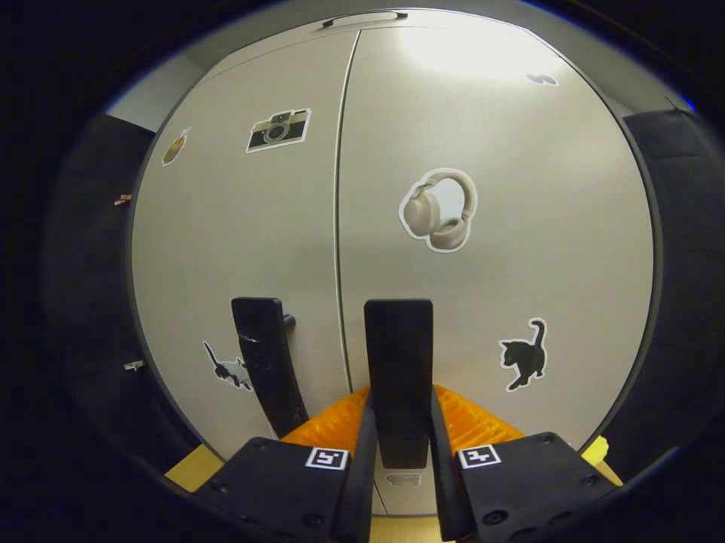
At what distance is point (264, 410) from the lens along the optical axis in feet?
0.387

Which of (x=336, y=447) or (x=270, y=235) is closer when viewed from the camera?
(x=336, y=447)

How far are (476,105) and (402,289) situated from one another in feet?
0.483

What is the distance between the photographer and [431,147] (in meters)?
0.120

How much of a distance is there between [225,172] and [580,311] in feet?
0.898

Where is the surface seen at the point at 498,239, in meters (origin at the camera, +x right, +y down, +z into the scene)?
(0.074, -0.021, 0.117)

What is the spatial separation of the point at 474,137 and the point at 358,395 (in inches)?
7.38

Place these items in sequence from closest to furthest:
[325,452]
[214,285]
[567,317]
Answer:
[325,452] < [567,317] < [214,285]

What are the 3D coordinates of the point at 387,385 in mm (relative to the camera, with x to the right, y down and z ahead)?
(10, 58, 98)

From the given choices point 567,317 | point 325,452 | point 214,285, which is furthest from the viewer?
point 214,285

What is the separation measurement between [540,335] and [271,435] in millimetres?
241

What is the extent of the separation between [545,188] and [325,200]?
135mm

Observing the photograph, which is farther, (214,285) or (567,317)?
(214,285)

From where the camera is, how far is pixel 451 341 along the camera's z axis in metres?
0.127

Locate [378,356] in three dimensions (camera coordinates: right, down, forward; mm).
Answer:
(6, 41, 98)

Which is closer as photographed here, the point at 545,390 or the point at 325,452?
the point at 325,452

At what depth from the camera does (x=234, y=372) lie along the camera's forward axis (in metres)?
0.160

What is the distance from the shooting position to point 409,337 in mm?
95

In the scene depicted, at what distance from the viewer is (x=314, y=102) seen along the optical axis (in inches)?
5.11

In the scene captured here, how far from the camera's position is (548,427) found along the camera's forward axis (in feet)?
0.386

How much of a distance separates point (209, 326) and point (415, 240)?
0.169 m

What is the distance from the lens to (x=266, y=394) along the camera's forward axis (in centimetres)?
11.5

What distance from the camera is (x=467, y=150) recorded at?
11.6cm
